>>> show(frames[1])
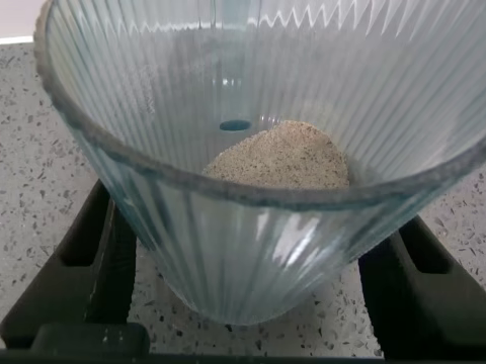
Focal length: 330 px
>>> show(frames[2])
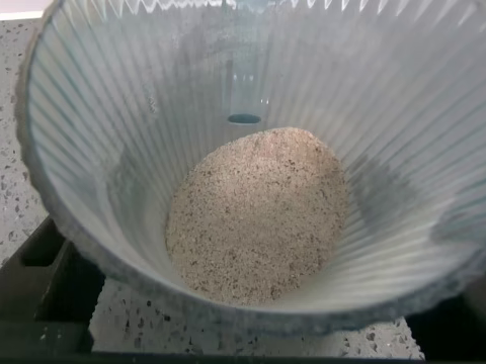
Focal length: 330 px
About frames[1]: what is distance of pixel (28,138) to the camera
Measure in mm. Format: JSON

{"answer_mm": 176}

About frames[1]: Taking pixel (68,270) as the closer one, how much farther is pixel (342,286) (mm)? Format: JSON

{"answer_mm": 79}

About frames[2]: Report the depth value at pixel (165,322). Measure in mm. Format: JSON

{"answer_mm": 133}

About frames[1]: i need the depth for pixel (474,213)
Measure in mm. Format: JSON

{"answer_mm": 172}

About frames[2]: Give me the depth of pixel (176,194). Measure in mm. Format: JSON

{"answer_mm": 147}

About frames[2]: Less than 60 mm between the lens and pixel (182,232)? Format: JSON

{"answer": false}

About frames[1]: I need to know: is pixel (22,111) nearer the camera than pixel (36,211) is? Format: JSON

{"answer": false}

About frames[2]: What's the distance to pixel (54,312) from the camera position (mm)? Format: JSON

{"answer_mm": 67}

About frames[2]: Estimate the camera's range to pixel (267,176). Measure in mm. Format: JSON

{"answer_mm": 151}

